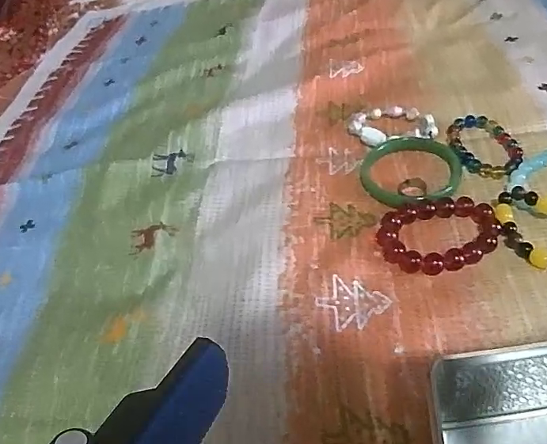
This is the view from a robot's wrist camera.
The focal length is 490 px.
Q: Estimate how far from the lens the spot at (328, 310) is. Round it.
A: ~11 inches.
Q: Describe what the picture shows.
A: Several beaded bracelets and a green bangle lie on a colorful striped cloth, with a metallic object at the lower right and a blue and black gripper part at the bottom.
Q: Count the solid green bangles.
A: One green bangle
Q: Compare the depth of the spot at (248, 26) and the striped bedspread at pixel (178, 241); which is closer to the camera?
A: The striped bedspread at pixel (178, 241).
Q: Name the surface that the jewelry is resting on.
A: It rests on a striped cloth decorated with small animals and trees.
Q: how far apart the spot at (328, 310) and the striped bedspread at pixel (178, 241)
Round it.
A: ~5 inches.
